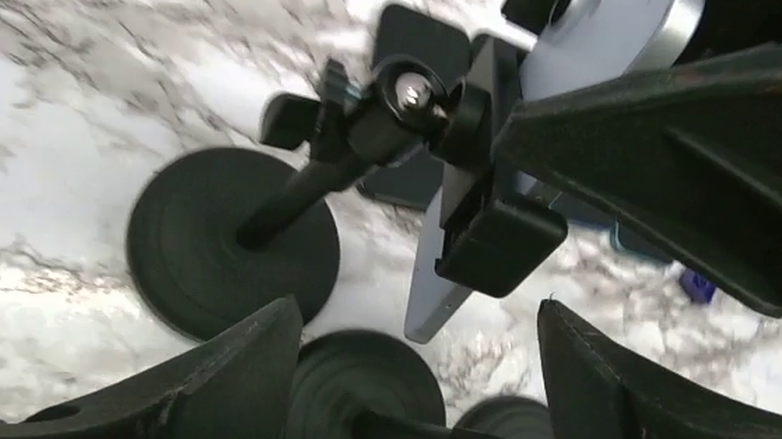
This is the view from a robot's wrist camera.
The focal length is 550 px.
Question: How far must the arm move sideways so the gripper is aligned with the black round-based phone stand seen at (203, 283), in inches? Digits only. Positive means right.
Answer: -4.7

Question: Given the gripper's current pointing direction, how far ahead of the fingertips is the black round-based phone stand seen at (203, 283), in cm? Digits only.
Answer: 8.7

